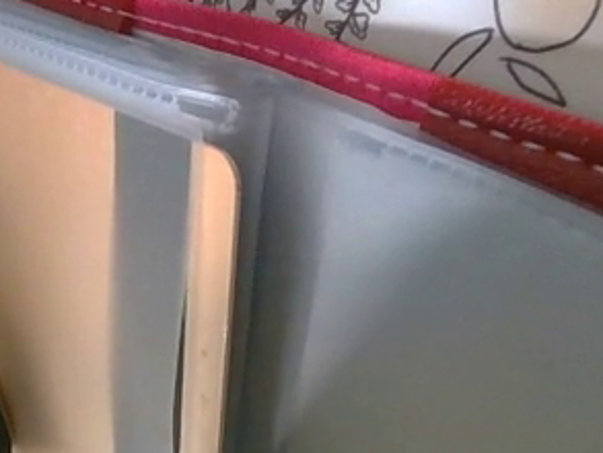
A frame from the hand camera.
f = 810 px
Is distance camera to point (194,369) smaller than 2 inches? no
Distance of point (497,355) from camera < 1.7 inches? no
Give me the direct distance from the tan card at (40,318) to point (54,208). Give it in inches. About 0.8 inches apart.
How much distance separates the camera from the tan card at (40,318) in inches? Looks like 4.4 inches.
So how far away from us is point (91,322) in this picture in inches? About 3.9 inches.
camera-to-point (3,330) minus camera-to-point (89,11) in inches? Point (3,330) is 0.9 inches farther back.
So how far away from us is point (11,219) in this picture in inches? About 4.4 inches from the camera.
